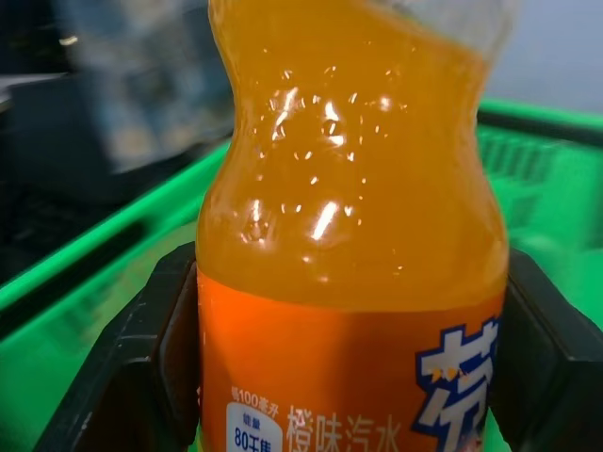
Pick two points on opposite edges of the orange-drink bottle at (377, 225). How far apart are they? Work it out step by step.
Real span ≈ 5.4 cm
Opposite edges: (199, 224), (504, 227)
Apparent span = √((504 − 199)² + (227 − 224)²) = 305 px
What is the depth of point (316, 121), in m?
0.062
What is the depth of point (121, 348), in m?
0.059
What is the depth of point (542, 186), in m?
0.311
